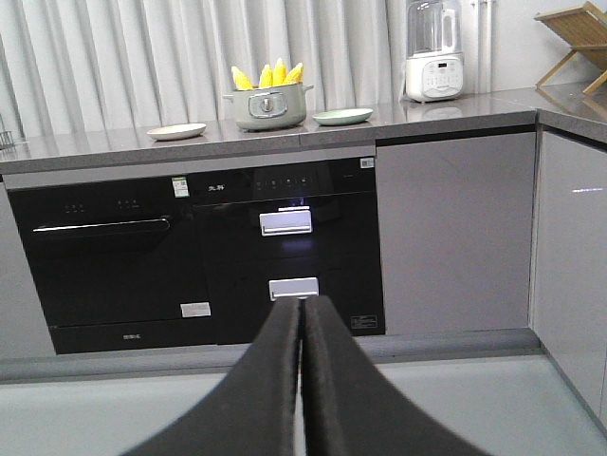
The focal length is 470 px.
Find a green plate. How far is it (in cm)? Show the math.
Location: (342, 116)
Edges: (313, 117), (370, 117)
Apparent size = 370 - 313 = 57 px
Real size ≈ 18.4 cm
Depth = focal length * real size / apparent size = 470 * 18.4 / 57 = 151.7 cm
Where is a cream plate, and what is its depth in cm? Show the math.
Location: (177, 131)
Edges: (148, 135), (205, 129)
Apparent size = sqrt((205 - 148)^2 + (135 - 129)^2) = 57 px
Real size ≈ 18.2 cm
Depth = focal length * real size / apparent size = 470 * 18.2 / 57 = 150.1 cm
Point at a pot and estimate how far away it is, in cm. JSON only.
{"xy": [269, 106], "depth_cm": 146.5}
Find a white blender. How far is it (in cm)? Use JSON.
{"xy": [432, 52], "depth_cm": 177.9}
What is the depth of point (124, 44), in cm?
198.0
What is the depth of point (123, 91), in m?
2.037
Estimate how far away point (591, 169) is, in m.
1.093
